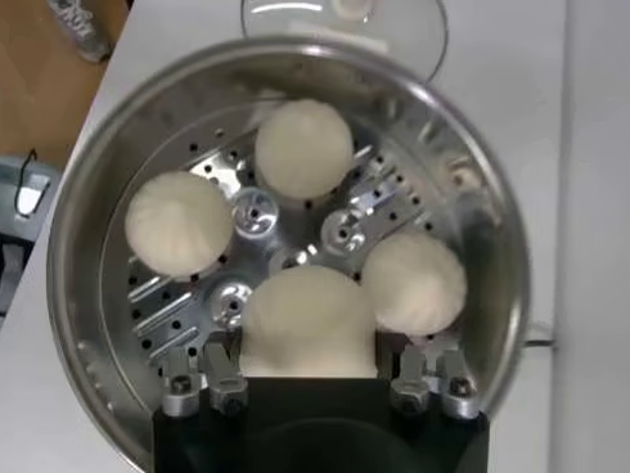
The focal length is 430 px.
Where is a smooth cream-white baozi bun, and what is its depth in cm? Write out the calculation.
Location: (180, 217)
Endpoints: (142, 260), (215, 186)
Apparent span = sqrt((215 - 142)^2 + (260 - 186)^2) = 104 px
Physical span ≈ 7.2 cm
Depth = focal length * physical span / apparent span = 430 * 7.2 / 104 = 29.8 cm
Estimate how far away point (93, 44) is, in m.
1.367
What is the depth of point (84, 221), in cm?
27.3
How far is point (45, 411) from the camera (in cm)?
42.2
